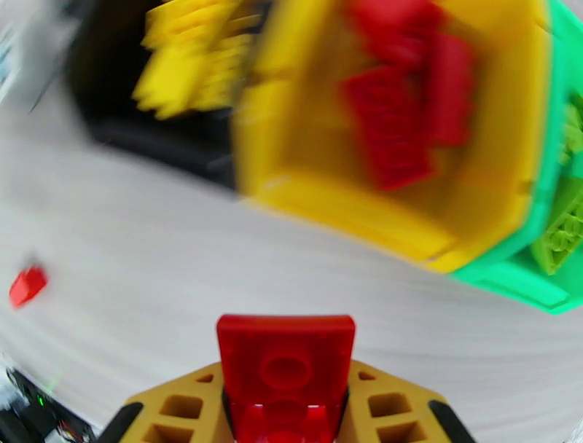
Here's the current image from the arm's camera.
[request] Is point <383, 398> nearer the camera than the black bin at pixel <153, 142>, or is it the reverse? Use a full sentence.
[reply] Of point <383, 398> and the black bin at pixel <153, 142>, nearest the camera position is point <383, 398>.
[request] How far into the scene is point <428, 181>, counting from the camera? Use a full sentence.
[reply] The depth of point <428, 181> is 17.1 centimeters.
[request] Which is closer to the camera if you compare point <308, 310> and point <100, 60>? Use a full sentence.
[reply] From the camera's viewpoint, the closer of point <308, 310> and point <100, 60> is point <100, 60>.
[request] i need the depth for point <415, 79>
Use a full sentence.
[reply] From the viewpoint of this photo, point <415, 79> is 15.2 centimeters away.
